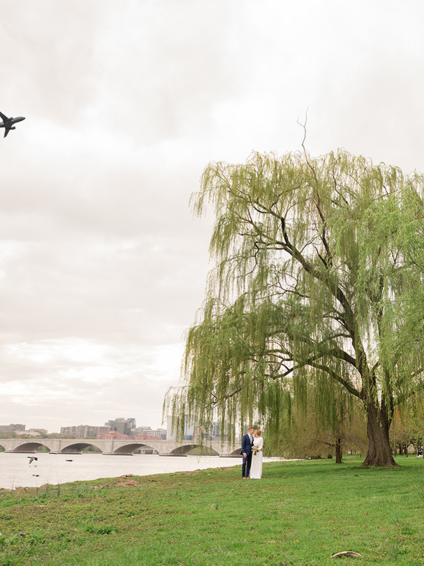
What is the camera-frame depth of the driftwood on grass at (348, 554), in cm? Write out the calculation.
Opposite edges: (330, 556), (361, 555)
True size across the view ≈ 35.1 cm
Apparent size = √((361 - 330)² + (556 - 555)²) = 31 px
Focal length ≈ 470 px
Depth = focal length × true size / apparent size = 470 × 35.1 / 31 = 532.2 cm
